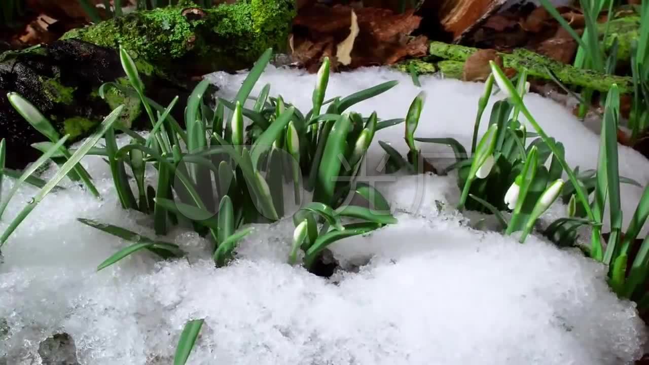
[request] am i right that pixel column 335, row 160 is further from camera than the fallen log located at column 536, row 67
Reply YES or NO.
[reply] NO.
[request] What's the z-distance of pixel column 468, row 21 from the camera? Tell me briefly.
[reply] The depth of pixel column 468, row 21 is 53.4 cm.
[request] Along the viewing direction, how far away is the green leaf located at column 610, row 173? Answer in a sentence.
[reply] The green leaf located at column 610, row 173 has a depth from the camera of 30.1 cm.
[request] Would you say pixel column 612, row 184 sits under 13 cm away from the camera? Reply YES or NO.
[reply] NO.
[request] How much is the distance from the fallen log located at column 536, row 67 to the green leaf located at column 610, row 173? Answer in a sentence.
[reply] The direct distance between the fallen log located at column 536, row 67 and the green leaf located at column 610, row 173 works out to 18.1 cm.
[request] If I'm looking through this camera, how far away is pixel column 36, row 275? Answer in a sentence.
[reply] From the viewpoint of this photo, pixel column 36, row 275 is 28.5 cm away.
